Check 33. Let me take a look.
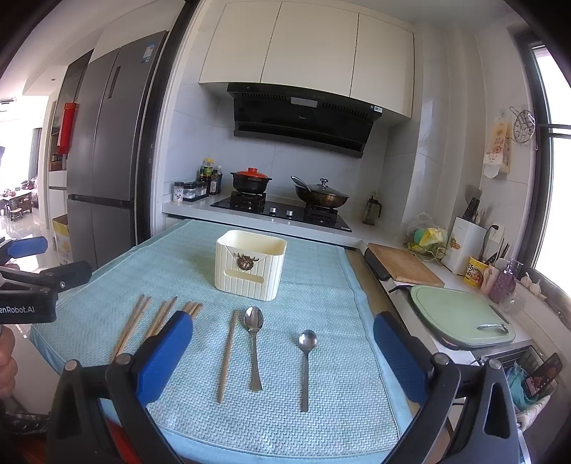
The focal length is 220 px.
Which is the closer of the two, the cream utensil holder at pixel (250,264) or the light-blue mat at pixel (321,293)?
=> the cream utensil holder
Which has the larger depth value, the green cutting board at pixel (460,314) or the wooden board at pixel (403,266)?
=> the wooden board
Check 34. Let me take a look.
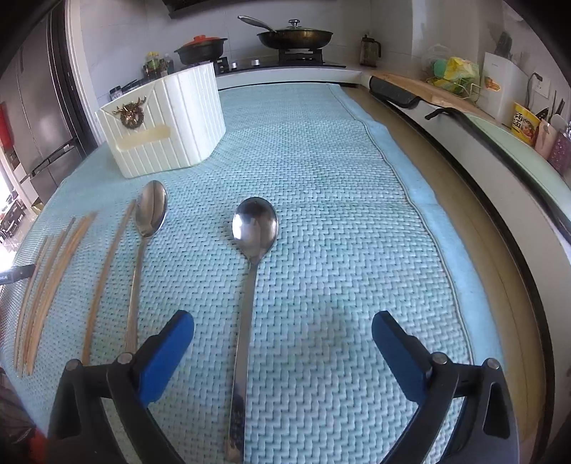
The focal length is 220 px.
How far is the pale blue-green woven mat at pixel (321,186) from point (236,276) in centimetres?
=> 12.2 cm
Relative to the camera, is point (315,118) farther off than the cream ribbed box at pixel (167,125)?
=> yep
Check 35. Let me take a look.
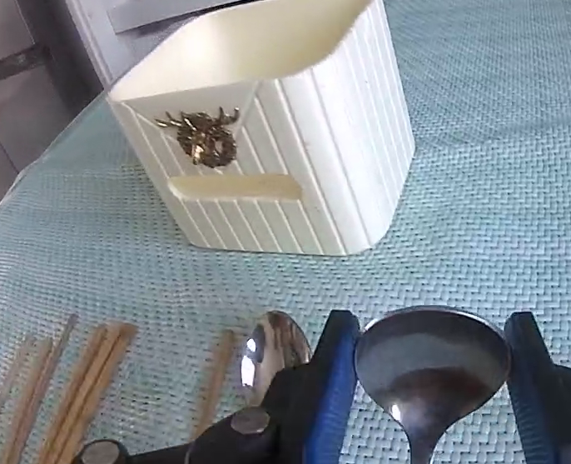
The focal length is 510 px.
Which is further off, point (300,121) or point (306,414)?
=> point (300,121)
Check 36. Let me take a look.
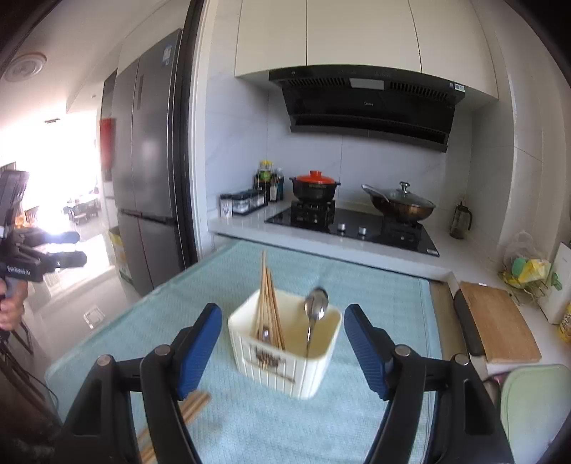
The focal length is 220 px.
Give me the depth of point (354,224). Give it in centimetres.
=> 95.6 cm
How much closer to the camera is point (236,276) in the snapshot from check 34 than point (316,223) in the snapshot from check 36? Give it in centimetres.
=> 79.7 cm
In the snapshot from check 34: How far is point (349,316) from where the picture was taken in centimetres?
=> 12.7 cm
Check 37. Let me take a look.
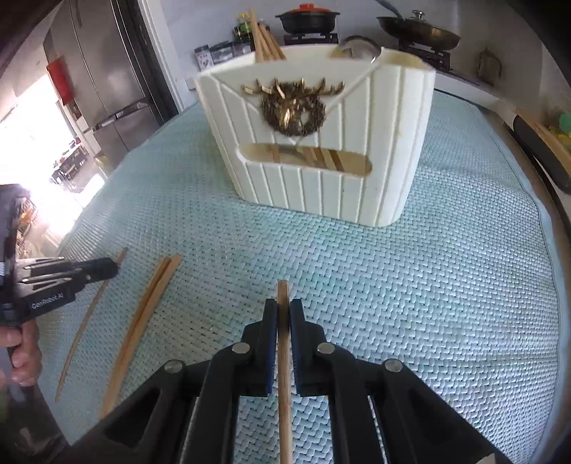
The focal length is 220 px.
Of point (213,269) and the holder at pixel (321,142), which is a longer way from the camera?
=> point (213,269)
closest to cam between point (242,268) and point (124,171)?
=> point (242,268)
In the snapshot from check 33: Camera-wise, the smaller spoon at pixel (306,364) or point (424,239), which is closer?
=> the smaller spoon at pixel (306,364)
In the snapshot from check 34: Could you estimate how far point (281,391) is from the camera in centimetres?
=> 10.2 cm
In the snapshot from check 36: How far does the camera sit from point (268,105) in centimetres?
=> 119.4 cm
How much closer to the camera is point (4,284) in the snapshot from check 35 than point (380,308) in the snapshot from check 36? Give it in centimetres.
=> 9.4 cm
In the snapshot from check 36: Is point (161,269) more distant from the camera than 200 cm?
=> nope
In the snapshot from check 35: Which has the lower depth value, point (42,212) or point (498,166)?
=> point (498,166)
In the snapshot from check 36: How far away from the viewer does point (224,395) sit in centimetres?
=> 31.1 cm
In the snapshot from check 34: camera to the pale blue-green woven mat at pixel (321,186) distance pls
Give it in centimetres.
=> 20.8 cm
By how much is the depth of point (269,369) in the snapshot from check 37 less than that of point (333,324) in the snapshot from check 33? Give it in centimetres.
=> 41.4 cm
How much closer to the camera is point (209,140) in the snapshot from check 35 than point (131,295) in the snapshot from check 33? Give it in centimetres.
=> 14.6 cm
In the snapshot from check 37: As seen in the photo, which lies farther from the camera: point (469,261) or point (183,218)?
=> point (183,218)
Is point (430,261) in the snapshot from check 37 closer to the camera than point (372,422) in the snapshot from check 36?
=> yep
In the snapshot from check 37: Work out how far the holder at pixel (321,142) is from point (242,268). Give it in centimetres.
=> 10.6 cm
